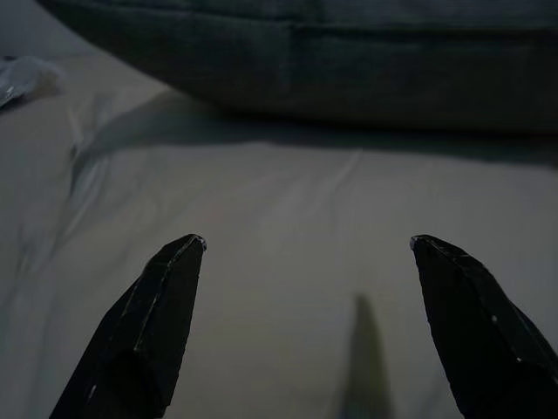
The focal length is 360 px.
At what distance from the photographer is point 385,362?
138 mm

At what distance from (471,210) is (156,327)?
174mm

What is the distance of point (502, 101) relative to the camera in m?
0.180

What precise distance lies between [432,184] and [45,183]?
0.370 metres

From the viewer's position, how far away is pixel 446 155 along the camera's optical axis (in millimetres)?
220

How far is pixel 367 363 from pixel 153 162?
163mm

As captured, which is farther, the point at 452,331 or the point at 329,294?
the point at 329,294

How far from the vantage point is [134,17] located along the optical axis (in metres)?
0.169

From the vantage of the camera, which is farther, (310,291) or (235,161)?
(235,161)

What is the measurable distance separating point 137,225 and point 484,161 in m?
0.204

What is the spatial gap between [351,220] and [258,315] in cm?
6.8

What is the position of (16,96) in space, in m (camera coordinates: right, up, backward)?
(-0.431, 0.179, -0.575)

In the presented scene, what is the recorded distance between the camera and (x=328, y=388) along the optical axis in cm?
13.2

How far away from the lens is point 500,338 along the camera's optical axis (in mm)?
69

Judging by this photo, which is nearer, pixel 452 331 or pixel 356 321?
pixel 452 331

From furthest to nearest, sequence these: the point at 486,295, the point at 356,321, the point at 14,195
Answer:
the point at 14,195, the point at 356,321, the point at 486,295

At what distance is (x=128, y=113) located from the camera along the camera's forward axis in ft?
0.954

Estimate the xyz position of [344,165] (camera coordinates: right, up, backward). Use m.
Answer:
(0.037, 0.024, -0.209)

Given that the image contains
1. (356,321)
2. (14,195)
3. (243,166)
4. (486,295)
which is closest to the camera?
(486,295)

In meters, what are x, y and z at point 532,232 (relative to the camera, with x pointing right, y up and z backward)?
(0.130, -0.013, -0.184)

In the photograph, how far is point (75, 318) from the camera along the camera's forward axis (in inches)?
5.63

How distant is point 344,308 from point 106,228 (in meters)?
0.122

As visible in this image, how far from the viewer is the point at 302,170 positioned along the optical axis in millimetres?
204
